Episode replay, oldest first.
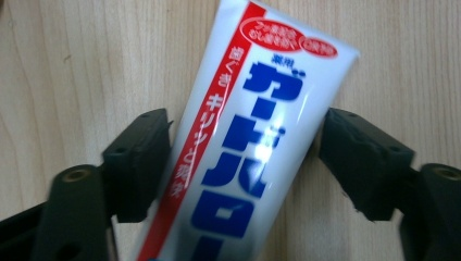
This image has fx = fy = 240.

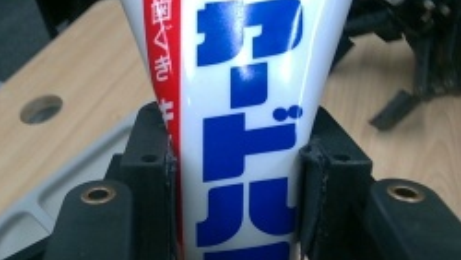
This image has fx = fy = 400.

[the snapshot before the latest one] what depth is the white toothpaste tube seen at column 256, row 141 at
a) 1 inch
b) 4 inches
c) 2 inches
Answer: b
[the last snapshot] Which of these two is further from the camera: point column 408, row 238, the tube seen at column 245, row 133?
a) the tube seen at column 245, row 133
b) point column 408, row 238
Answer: a
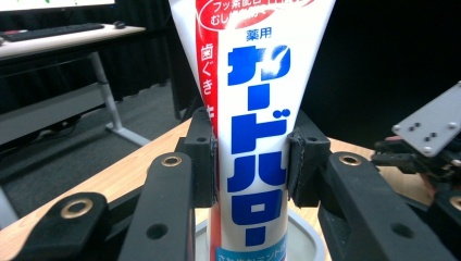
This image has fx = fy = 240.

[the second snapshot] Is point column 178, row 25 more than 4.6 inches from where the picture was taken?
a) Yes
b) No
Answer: b
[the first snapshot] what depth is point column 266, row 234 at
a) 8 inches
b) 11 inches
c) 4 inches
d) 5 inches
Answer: c
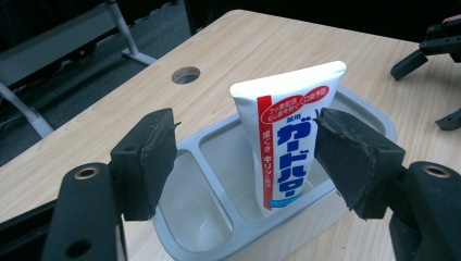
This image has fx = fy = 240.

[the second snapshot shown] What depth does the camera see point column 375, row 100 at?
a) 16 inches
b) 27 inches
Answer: a
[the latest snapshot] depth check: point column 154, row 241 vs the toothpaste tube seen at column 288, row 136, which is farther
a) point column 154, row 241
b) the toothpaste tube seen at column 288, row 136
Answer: a
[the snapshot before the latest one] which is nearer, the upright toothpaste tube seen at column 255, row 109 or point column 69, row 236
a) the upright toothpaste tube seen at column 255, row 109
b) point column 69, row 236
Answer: b
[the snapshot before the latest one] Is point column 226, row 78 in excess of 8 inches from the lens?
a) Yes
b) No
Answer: b
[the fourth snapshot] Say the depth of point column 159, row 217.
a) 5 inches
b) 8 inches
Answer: a
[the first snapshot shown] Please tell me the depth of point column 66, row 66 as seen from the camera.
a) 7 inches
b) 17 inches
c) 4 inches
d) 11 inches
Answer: c
